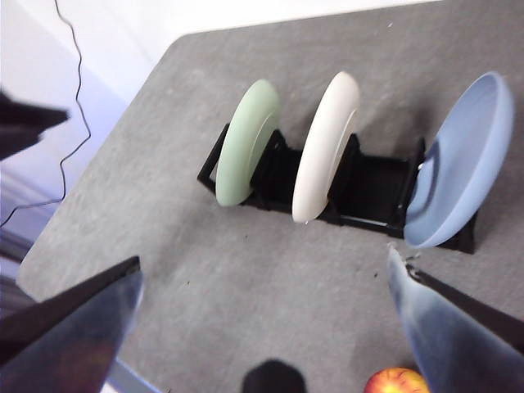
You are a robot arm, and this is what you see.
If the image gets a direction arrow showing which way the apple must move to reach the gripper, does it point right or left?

Left

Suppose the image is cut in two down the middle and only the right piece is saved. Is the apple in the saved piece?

Yes

